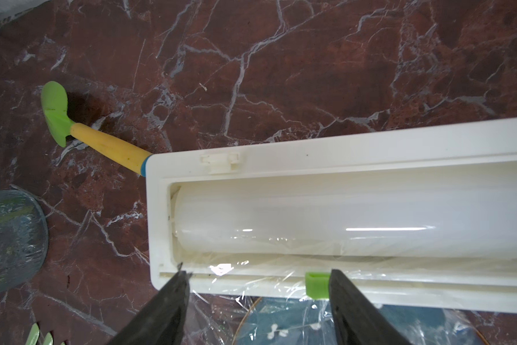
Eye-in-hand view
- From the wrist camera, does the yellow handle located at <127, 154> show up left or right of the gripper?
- Relative to the gripper, the yellow handle located at <127, 154> is on the left.
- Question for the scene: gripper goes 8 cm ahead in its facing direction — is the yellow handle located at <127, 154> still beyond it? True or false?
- true
